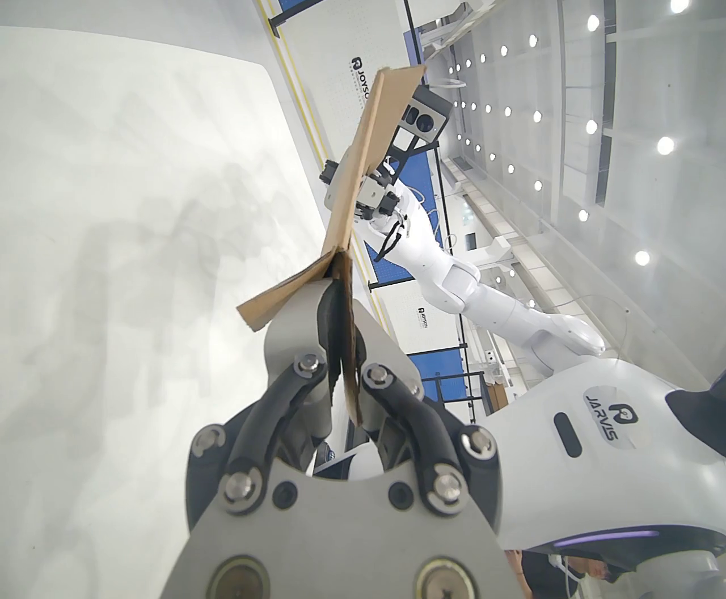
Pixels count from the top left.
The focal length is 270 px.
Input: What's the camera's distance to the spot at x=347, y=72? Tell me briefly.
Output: The camera is separated from the spot at x=347, y=72 by 244.4 cm.
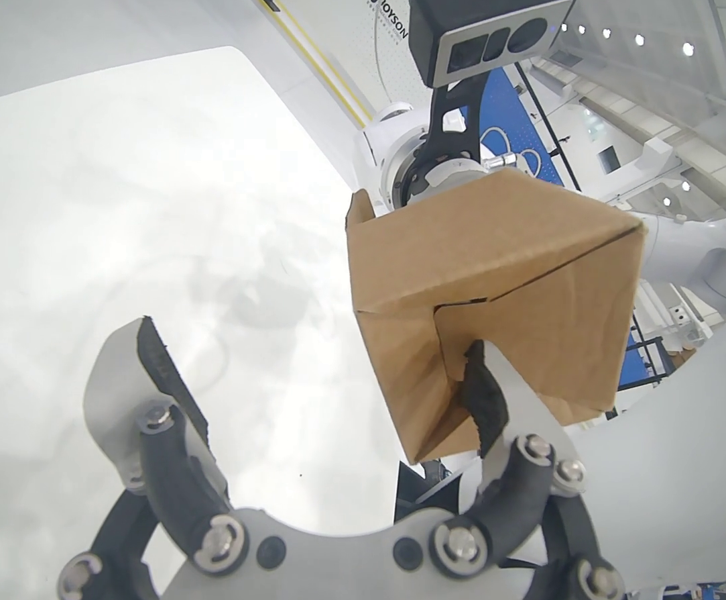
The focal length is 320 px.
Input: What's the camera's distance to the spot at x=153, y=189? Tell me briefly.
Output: The camera is separated from the spot at x=153, y=189 by 32.6 cm.
